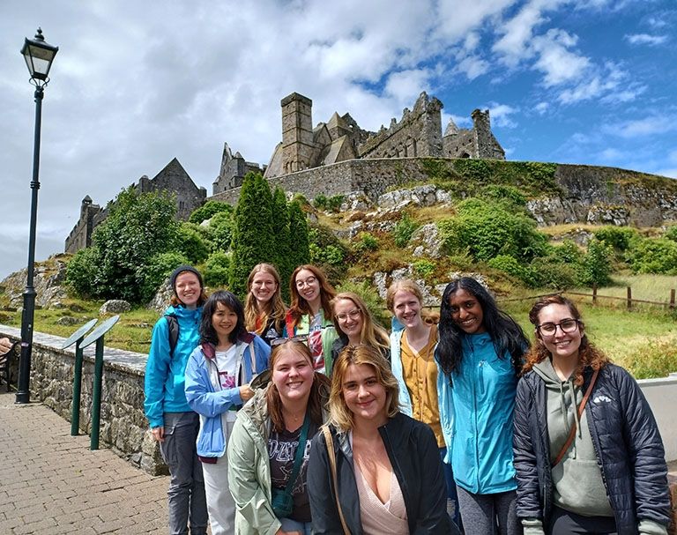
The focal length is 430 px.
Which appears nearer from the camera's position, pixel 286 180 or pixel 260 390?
pixel 260 390

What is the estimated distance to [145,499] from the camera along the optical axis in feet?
12.1

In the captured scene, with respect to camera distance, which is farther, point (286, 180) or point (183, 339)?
point (286, 180)

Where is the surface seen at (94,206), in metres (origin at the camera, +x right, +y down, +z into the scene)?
(-20.54, -5.13, 36.09)

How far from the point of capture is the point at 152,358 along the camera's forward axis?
3.08 meters

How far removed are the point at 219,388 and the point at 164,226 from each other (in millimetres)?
18467

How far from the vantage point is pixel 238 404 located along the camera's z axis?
2725mm

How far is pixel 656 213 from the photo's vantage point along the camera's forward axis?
29.2m

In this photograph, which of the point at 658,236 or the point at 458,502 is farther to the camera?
the point at 658,236

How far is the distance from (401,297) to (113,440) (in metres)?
4.12

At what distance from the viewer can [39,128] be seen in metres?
7.73

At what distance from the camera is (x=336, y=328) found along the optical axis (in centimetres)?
320

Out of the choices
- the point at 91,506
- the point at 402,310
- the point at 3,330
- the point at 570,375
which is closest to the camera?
the point at 570,375

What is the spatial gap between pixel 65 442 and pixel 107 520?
2.51m

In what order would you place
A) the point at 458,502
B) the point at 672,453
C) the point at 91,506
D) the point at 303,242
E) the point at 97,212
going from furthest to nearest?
the point at 97,212 → the point at 303,242 → the point at 672,453 → the point at 91,506 → the point at 458,502

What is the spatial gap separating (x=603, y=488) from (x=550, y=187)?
29.1 metres

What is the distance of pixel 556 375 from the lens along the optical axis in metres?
2.01

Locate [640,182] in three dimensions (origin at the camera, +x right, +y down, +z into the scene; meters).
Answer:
(21.18, -5.94, 30.05)

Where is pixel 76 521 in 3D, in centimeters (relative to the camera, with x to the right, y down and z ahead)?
(-206, 199, 336)

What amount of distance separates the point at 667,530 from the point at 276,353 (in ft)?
6.53

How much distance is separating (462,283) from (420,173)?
991 inches

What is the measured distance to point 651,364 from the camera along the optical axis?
6.25 m

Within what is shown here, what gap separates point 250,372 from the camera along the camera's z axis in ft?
9.48
